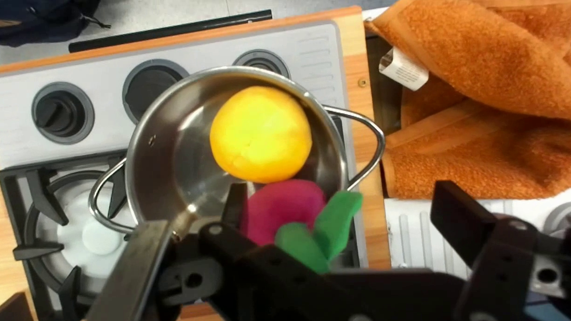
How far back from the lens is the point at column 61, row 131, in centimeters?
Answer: about 25.9 cm
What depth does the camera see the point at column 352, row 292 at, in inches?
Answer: about 3.2 in
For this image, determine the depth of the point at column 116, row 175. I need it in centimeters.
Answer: about 25.9 cm
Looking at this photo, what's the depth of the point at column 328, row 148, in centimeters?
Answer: about 20.2 cm
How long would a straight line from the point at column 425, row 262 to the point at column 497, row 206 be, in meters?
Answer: about 0.075 m
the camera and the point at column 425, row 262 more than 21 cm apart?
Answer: yes
